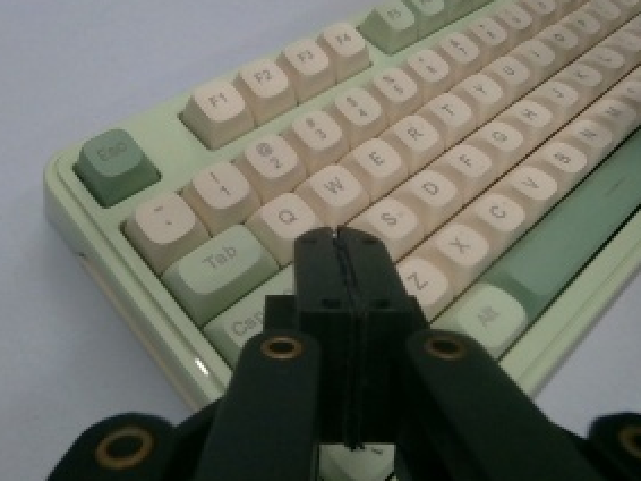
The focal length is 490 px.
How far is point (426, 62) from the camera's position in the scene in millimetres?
185

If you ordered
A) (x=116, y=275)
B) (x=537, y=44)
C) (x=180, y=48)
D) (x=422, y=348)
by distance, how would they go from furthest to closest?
1. (x=180, y=48)
2. (x=537, y=44)
3. (x=116, y=275)
4. (x=422, y=348)

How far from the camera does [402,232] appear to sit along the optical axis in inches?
5.66

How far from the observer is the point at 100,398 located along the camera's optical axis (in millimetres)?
135

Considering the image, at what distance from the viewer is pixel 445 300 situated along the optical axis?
0.445 ft

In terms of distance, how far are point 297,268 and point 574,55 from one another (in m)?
0.185

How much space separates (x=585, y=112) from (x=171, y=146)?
0.155 meters

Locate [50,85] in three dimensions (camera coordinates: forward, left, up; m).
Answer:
(0.207, 0.118, 0.068)

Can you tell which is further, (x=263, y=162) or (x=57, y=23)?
(x=57, y=23)

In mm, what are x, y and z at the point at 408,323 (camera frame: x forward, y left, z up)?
(77, -13, -13)

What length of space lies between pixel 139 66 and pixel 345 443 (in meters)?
0.201

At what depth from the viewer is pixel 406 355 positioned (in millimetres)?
71

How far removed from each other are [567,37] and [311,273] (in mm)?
188

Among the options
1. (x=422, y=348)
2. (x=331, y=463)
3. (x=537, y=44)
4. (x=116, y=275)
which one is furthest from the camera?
(x=537, y=44)

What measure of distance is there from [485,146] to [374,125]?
1.51 inches

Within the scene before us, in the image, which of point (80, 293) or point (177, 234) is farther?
point (80, 293)

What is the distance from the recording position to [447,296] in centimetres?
13.6

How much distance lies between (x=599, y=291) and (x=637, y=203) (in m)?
0.039

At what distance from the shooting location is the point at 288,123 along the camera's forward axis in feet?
0.547

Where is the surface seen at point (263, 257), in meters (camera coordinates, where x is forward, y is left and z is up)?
(0.133, 0.016, -0.005)

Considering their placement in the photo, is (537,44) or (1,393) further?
(537,44)

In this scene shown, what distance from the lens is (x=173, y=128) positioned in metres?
0.158

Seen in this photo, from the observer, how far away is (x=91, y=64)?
217 millimetres
